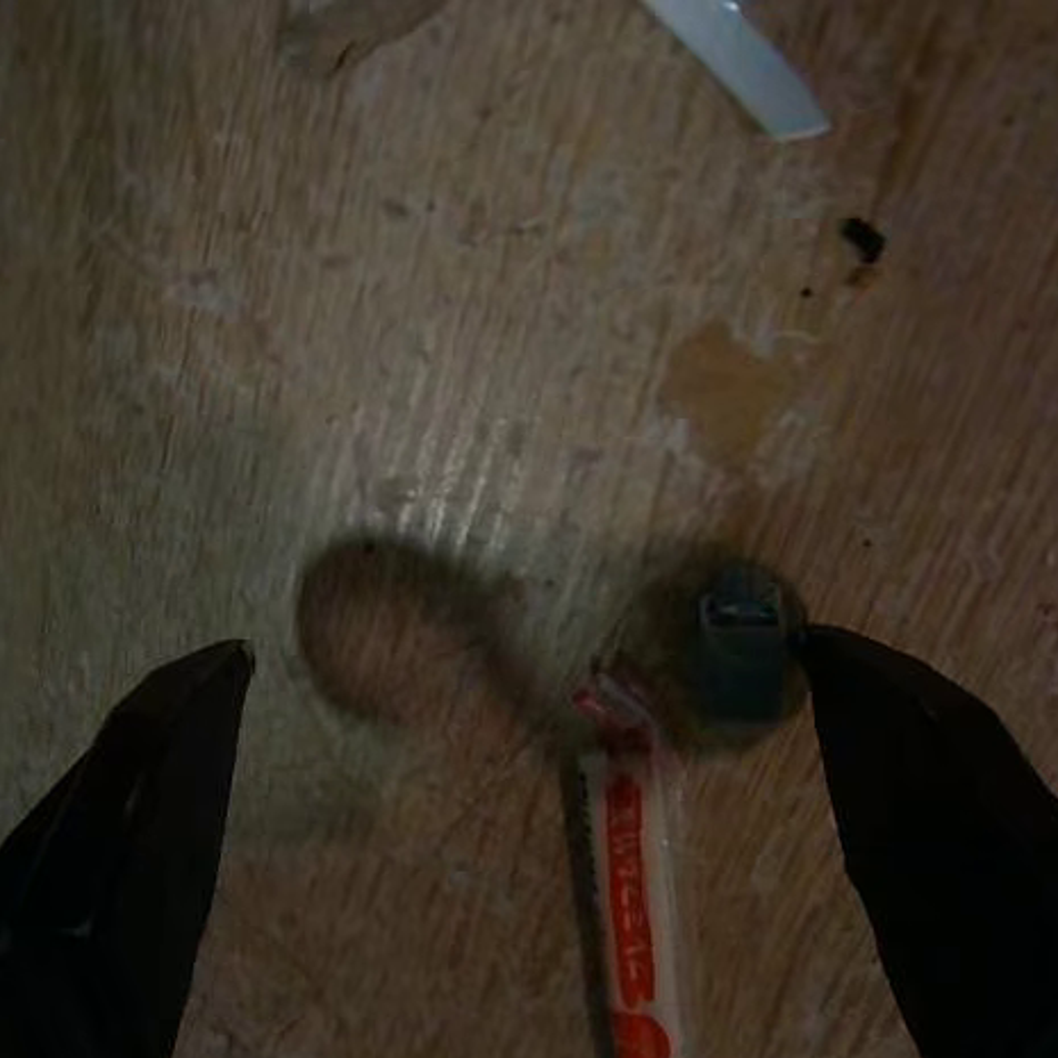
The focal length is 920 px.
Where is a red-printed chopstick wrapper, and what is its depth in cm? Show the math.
Location: (624, 797)
Edges: (596, 883), (670, 876)
Size in pixels = √((670 − 596)² + (883 − 876)²) = 74 px
Real size ≈ 1.0 cm
Distance from the camera = focal length × real size / size in pixels = 920 × 1.0 / 74 = 12.4 cm
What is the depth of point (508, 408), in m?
0.115
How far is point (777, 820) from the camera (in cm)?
12.4
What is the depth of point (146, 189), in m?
0.112
